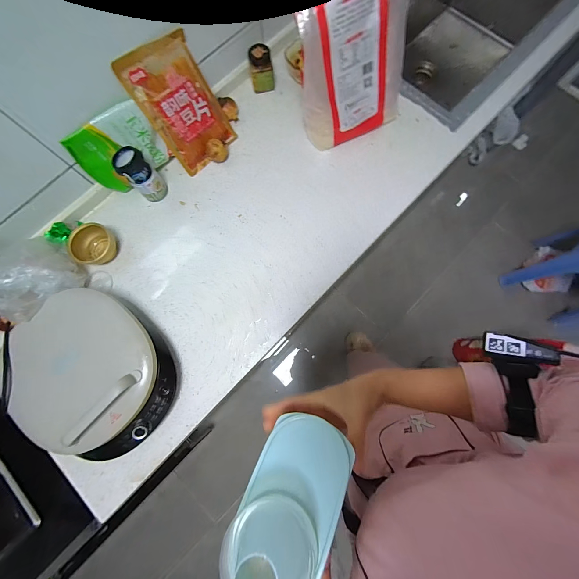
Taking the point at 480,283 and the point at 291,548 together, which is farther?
the point at 480,283

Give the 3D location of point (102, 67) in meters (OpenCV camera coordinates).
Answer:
(-0.436, -0.518, 0.627)

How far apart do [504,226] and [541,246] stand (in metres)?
0.223

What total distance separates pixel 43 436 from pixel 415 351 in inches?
54.76

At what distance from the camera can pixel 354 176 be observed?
71.0 cm

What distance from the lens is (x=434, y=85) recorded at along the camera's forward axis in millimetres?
1061

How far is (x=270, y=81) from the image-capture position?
2.466ft

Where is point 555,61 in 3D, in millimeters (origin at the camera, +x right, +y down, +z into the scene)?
(1146, -985, 1159)

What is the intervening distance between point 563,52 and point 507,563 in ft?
6.037

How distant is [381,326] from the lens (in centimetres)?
138.2

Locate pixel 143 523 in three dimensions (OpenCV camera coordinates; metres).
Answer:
(-0.782, 1.256, 1.439)

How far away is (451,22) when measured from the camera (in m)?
1.065

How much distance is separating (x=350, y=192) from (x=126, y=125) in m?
0.549

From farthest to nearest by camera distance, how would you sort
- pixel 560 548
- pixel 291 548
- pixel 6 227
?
pixel 6 227
pixel 291 548
pixel 560 548

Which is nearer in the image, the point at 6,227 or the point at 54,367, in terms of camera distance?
the point at 54,367

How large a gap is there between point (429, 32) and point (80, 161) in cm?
138.2

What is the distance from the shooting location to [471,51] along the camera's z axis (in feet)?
3.433

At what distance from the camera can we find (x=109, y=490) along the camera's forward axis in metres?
0.575

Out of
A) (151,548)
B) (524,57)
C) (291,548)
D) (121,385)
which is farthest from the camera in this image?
(151,548)

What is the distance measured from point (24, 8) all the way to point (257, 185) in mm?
512

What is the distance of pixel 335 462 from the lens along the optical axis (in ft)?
0.945

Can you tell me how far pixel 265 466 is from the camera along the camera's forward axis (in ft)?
0.970
